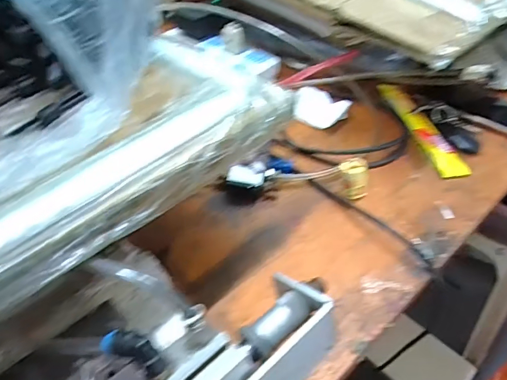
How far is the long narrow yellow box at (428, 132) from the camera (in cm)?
55.3
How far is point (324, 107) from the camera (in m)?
0.55
